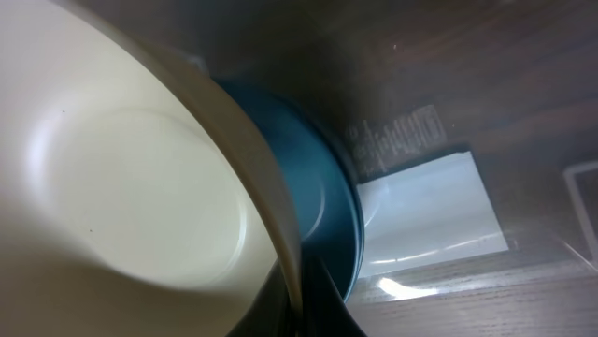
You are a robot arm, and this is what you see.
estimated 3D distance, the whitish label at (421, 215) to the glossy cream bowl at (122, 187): 7.4 in
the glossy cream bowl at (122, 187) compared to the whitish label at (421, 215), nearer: the glossy cream bowl
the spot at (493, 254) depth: 8.0 in
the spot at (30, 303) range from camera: 5.3 in
